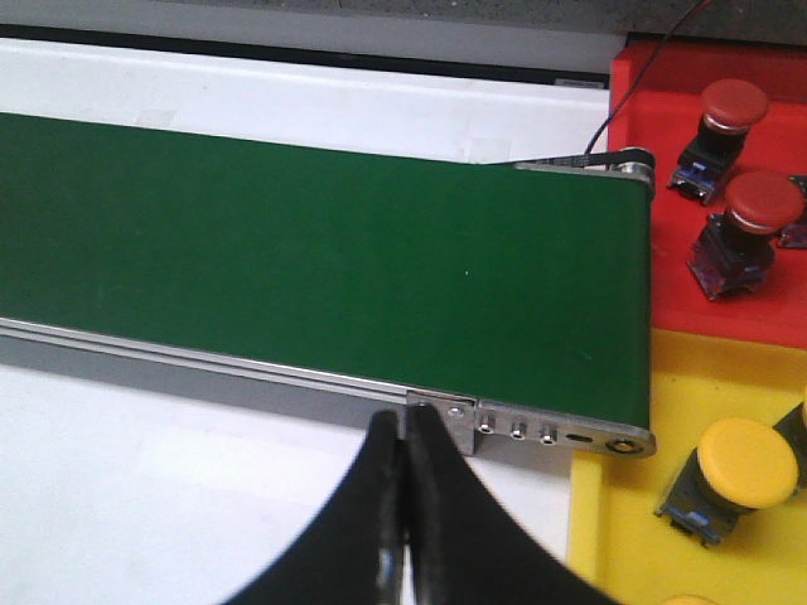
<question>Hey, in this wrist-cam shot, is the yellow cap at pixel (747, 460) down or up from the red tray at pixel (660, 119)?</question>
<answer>Down</answer>
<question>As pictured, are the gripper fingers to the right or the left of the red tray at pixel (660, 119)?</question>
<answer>Left</answer>
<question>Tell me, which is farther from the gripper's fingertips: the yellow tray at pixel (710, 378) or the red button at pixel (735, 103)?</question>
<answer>The red button</answer>
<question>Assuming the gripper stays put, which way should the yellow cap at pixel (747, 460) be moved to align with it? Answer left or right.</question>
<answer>Left</answer>
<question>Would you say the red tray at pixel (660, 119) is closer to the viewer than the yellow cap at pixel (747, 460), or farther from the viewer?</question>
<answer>Farther</answer>
